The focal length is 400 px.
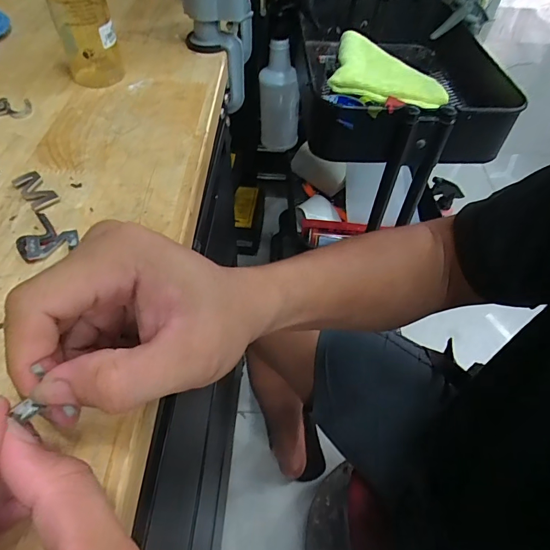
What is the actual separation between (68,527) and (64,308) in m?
0.07

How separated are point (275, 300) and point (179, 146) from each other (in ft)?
0.61

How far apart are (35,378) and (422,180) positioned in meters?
0.58

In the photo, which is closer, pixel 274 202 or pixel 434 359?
pixel 434 359

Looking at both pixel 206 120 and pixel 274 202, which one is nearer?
pixel 206 120

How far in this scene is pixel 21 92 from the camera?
0.39 m

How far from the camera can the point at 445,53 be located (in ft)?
2.43

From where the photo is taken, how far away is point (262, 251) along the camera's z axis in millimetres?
1369

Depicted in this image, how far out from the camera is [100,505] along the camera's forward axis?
137 millimetres

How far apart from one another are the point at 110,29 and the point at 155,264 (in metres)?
0.32

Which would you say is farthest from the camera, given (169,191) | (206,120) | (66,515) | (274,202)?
(274,202)

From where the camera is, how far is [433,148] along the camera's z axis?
22.10 inches

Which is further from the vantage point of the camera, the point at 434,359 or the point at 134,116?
the point at 434,359

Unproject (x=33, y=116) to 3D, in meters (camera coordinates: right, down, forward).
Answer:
(-0.220, -0.145, 0.365)

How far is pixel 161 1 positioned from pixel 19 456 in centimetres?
60.4

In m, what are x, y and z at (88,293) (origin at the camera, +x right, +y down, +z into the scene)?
(-0.073, 0.007, 0.157)

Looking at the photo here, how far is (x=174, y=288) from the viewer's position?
0.17 m

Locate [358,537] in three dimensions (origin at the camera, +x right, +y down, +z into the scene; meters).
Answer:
(0.112, 0.353, 0.540)

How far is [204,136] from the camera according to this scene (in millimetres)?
358

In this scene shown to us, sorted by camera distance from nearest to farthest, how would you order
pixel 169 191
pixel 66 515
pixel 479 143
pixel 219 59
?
pixel 66 515 → pixel 169 191 → pixel 219 59 → pixel 479 143

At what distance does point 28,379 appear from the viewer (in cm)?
15.4

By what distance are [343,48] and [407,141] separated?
288 mm

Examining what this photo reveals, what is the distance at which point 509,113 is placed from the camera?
1.735 feet
